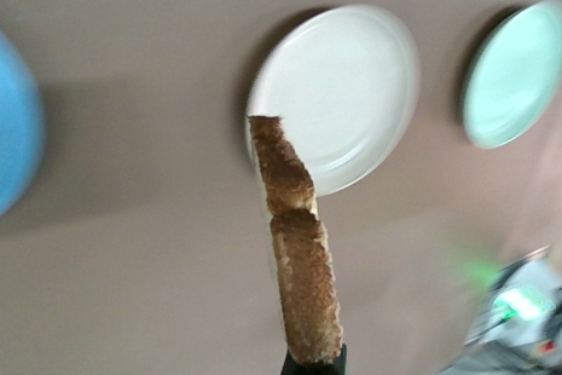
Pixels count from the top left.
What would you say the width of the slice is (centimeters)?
1.7
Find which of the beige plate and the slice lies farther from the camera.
beige plate
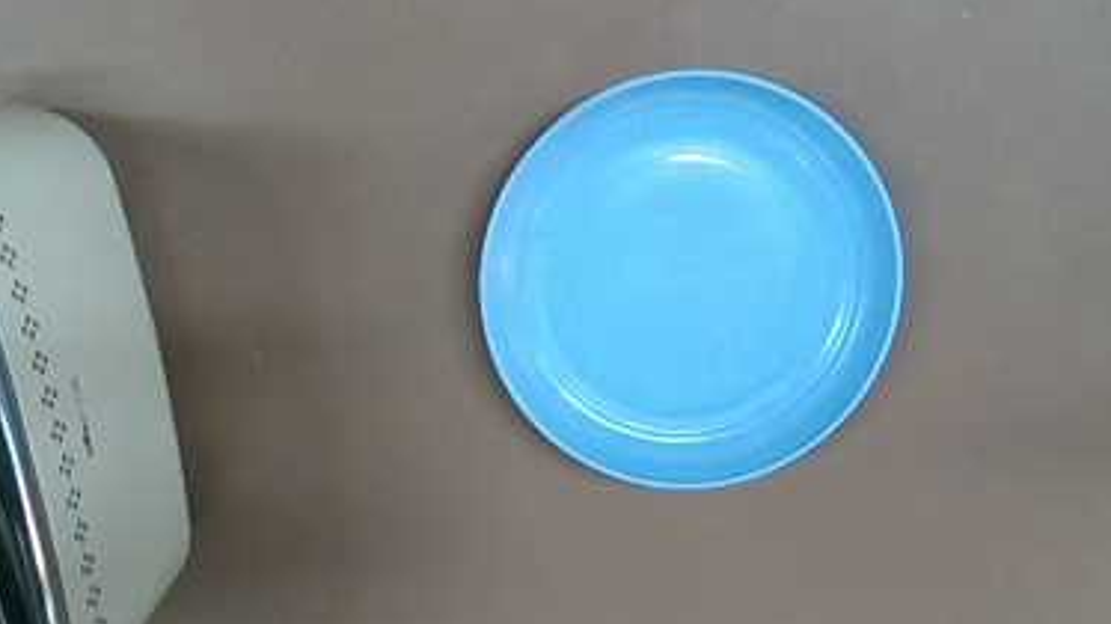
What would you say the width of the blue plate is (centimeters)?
20.0
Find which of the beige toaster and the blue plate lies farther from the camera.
blue plate
